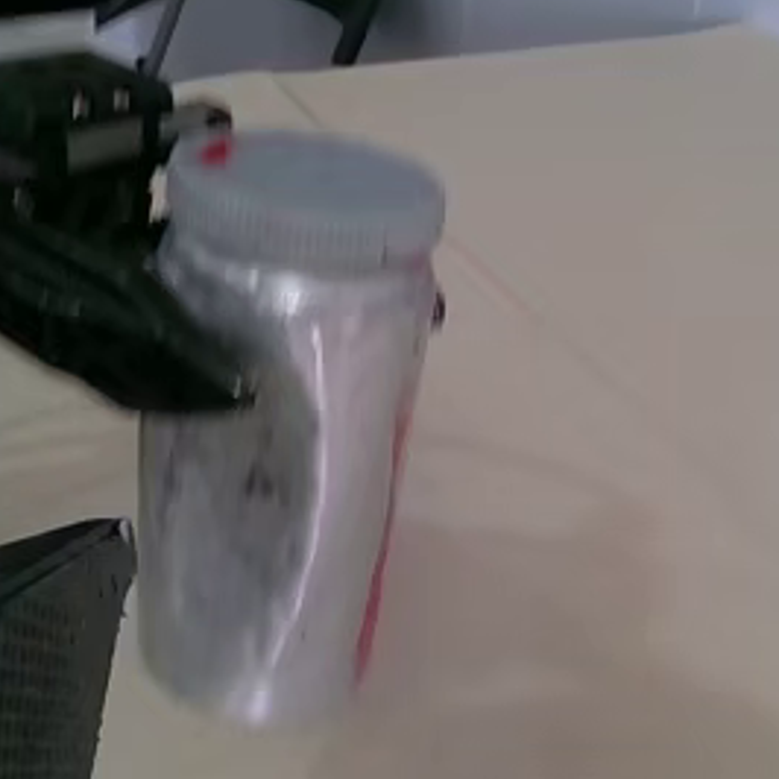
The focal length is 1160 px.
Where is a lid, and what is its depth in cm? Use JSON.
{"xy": [262, 194], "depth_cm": 20.5}
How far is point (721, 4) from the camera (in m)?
0.877
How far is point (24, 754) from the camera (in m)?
0.076
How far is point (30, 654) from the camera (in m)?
0.078
